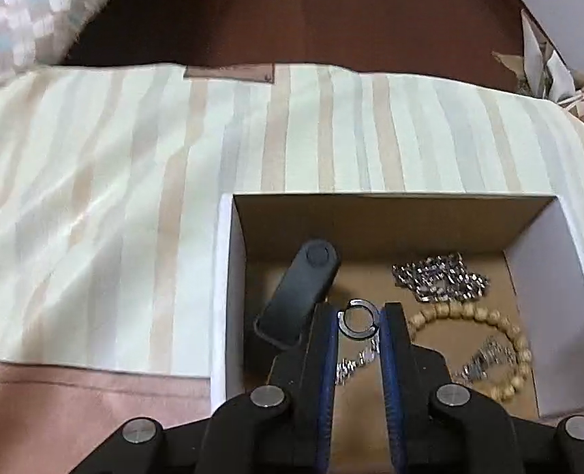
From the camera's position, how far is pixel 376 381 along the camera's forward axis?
21.7 cm

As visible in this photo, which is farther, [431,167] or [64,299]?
[431,167]

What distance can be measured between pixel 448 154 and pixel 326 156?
9.2cm

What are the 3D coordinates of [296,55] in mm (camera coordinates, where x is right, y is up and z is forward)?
(2, 457, 987)

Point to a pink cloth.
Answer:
(67, 411)

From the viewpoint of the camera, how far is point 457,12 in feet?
3.702

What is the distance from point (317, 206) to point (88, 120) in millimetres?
214

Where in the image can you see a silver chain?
(438,275)

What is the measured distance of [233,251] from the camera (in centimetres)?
18.5

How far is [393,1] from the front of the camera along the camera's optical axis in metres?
1.129

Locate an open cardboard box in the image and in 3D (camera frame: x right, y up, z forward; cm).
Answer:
[394, 214], at (5.1, 1.1, 20.3)

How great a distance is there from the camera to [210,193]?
26.1 cm

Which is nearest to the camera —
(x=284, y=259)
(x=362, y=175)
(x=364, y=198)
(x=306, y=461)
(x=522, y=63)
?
(x=306, y=461)

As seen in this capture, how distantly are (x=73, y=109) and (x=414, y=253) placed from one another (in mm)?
287

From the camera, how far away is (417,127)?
0.980 ft

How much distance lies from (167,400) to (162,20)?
113.7 centimetres

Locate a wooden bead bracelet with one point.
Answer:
[503,336]

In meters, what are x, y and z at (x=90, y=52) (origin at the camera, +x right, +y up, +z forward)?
(-0.579, 0.490, 0.982)

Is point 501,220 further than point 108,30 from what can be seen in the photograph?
No

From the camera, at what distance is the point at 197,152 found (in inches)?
10.65

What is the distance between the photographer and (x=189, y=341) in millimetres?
226

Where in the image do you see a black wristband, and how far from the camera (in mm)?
[302,289], 187 mm

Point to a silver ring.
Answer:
(361,317)
